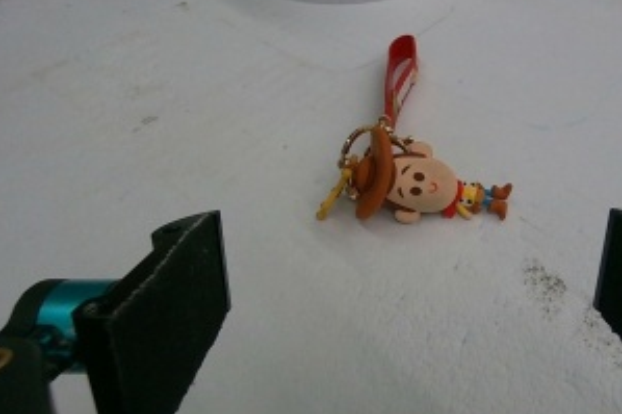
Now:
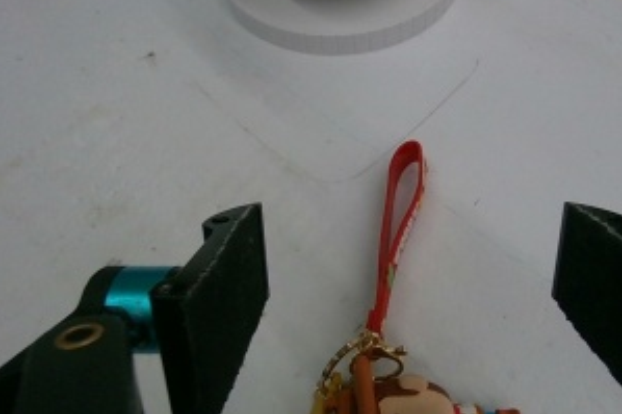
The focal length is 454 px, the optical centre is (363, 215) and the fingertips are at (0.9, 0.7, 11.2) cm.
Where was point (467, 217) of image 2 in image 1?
[453, 90]
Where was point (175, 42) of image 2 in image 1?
out of view
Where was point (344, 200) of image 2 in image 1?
[350, 81]
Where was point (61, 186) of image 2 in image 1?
[103, 76]
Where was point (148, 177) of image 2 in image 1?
[182, 70]
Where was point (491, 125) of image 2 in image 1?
[468, 40]
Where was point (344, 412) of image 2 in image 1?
[363, 174]
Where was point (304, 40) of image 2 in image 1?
out of view
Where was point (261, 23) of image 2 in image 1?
out of view
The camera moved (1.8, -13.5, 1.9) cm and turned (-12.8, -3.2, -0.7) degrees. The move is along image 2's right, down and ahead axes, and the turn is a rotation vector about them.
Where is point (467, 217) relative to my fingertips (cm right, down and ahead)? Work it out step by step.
In image 1: (453, 90)
Lens distortion: small
With the camera's turn undone = (453, 90) rotated by (12.8, 3.2, 0.7) degrees = (492, -30)
Shift in y = -30 - 217 = -247 px
Pixels from centre = -30 - 215 = -245 px
Depth = (focal length * move down - pixels from centre * move ahead) / shift = (454 * (-13.5) - (-245) * 1.9) / (-247) = (-6129 - (-465.5)) / (-247) = -5663.5 / (-247) = 22.9 cm
Right of the camera = (x - centre x) * depth / focal length = (467 - 363) * 22.9 / 454 = 5.2 cm
Down from the camera = (y - centre y) * depth / focal length = (217 - 215) * 22.9 / 454 = 0.1 cm
Offset = (right, down, depth) - fingertips = (5.2, 0.1, 22.9) - (0.9, 0.7, 11.2) = (4.3, -0.6, 11.7) cm
Between the fingers? no
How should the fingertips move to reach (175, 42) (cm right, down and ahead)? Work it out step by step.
In image 1: out of view, so can't triangulate
Depth ≈ 29.4 cm
Right of the camera ≈ -12.3 cm
Down from the camera ≈ -11.3 cm
Offset = (right, down, depth) - fingertips = (-12.3, -11.3, 29.4) - (0.9, 0.7, 11.2) = (-13.2, -12.0, 18.2) cm
Between the fingers? no
